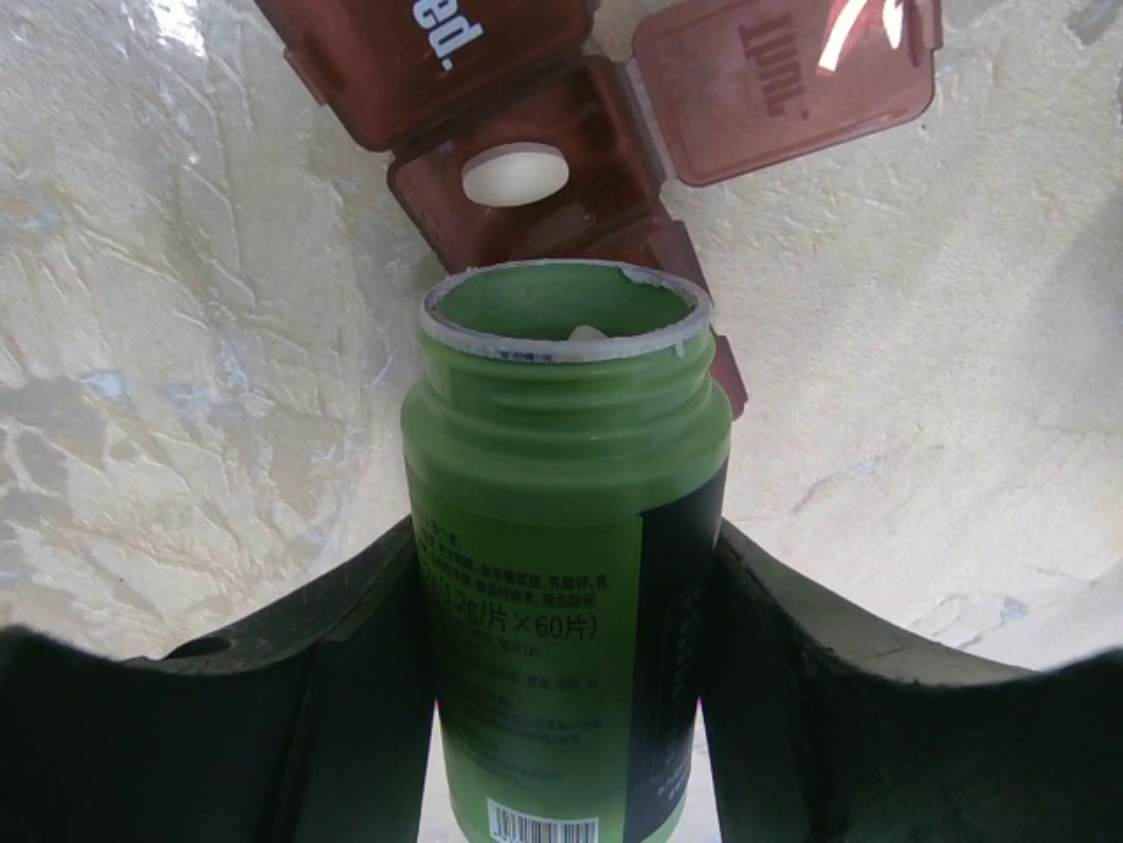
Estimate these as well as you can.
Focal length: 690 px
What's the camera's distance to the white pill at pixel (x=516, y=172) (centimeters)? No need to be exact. 11cm
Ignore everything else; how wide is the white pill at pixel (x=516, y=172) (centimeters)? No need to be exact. 1cm
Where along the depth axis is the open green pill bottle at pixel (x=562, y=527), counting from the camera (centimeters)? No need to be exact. 9cm
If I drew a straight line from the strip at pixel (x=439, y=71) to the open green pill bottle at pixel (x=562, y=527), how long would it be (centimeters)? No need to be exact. 6cm
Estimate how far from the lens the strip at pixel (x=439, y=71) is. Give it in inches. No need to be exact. 4in
